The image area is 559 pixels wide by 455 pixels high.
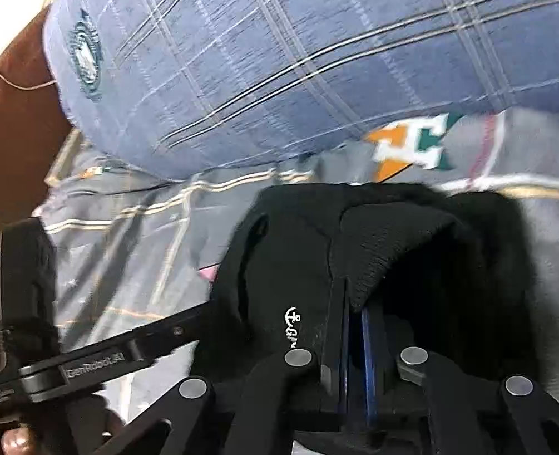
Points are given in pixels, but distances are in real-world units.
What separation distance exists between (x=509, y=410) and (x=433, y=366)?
0.88 inches

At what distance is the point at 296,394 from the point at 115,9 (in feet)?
1.654

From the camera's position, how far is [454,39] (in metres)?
0.208

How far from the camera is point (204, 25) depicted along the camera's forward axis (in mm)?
319

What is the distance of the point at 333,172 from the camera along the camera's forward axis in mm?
327

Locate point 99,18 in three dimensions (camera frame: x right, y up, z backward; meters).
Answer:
(-0.293, 0.298, -0.395)

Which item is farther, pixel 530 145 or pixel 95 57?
pixel 95 57

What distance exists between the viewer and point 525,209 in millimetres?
178

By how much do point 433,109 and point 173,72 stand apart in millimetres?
314

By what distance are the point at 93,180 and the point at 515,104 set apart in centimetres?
69.1

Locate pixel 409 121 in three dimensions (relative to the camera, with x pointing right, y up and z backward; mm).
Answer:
(117, 97, -285)

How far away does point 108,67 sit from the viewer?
0.456m

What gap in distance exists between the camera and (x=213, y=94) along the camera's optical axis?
38.1 cm

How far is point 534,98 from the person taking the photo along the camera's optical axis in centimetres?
21.0

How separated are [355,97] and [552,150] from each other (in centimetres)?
18.5

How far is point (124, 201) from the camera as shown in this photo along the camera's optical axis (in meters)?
0.603

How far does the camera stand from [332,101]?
1.040ft

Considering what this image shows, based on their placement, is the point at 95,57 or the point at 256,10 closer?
the point at 256,10

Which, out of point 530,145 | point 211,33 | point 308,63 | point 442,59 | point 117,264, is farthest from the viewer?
point 117,264

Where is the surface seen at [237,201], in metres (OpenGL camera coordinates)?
(-0.052, 0.031, -0.418)

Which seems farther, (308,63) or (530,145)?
(308,63)

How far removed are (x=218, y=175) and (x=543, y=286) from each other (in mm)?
437

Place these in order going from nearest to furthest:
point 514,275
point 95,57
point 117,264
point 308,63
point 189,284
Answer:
point 514,275
point 308,63
point 189,284
point 95,57
point 117,264
